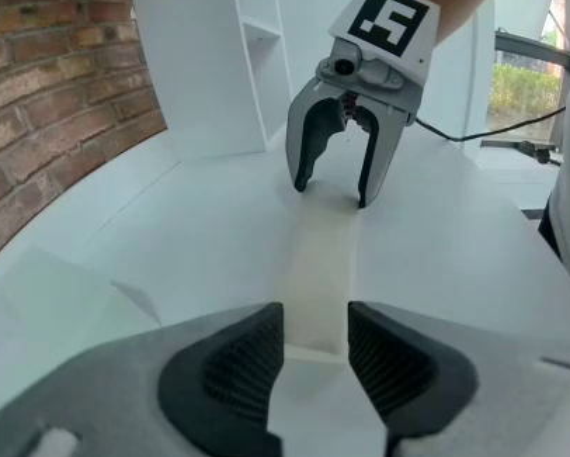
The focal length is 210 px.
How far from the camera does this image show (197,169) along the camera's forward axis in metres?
0.409

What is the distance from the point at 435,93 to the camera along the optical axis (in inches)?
23.40

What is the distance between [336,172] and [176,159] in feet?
1.234

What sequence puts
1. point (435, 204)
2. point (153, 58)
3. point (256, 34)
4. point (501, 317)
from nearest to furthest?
point (501, 317) → point (435, 204) → point (153, 58) → point (256, 34)

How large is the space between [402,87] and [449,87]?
785mm

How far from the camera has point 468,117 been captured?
601mm

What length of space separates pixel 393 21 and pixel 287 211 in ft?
0.710

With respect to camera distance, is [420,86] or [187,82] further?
[187,82]

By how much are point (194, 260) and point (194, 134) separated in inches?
13.09

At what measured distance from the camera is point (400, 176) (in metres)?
0.257

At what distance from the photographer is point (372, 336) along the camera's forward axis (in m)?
0.080

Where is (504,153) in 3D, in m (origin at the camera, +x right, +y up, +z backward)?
(1.076, 0.344, -0.670)

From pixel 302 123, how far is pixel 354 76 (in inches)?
2.67

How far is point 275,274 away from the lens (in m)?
0.179

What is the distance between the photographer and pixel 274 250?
0.202 meters

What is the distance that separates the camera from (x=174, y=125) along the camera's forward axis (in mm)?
420

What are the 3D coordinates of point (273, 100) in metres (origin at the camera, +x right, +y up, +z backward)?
(-0.046, 0.386, -0.576)

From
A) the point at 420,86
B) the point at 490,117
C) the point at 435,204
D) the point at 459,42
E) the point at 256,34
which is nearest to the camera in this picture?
the point at 420,86

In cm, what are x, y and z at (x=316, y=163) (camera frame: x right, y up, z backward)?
(5.1, 10.6, -33.3)

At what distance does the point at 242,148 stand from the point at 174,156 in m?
0.171

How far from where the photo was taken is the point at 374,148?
17.1 centimetres

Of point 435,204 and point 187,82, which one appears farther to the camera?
point 187,82

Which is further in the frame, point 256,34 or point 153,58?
point 256,34
